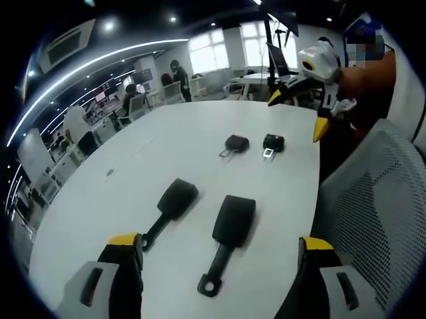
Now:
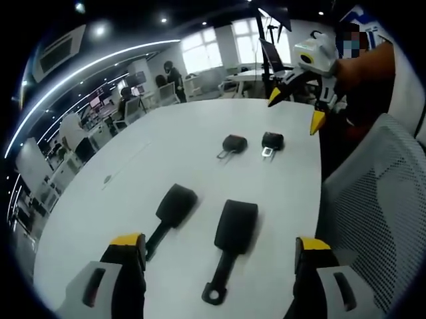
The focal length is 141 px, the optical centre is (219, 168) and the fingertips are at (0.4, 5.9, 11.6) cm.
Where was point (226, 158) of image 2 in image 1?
[228, 157]
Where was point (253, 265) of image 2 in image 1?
[250, 258]
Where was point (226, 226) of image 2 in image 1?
[224, 220]
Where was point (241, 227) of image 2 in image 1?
[239, 222]
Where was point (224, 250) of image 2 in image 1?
[221, 243]
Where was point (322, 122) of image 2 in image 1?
[325, 128]
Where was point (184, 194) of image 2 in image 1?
[186, 188]
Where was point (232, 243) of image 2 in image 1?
[230, 236]
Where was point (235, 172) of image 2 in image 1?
[236, 170]
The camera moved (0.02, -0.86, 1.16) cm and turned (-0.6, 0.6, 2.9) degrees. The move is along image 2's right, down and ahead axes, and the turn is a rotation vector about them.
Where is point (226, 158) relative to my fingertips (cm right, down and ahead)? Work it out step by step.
Match in image 1: (228, 157)
Lens distortion: small
With the camera's turn undone = (228, 157) rotated by (0.6, -0.6, -2.9) degrees = (226, 155)
Shift in y = 155 - 158 = -3 px, too small to triangulate
Estimated depth ≈ 32.6 cm
Right of the camera ≈ 1.8 cm
Down from the camera ≈ -2.3 cm
Offset = (right, down, depth) - fingertips = (1.8, -2.3, 32.6) - (0.4, 5.9, 11.6) = (1.4, -8.2, 21.0) cm
Between the fingers? no
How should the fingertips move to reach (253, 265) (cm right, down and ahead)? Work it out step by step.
Match in image 1: (250, 258)
Lens distortion: too large to triangulate
Estimated depth ≈ 15.5 cm
Right of the camera ≈ 4.6 cm
Down from the camera ≈ 13.2 cm
Offset = (right, down, depth) - fingertips = (4.6, 13.2, 15.5) - (0.4, 5.9, 11.6) = (4.2, 7.3, 3.9) cm
Between the fingers? no
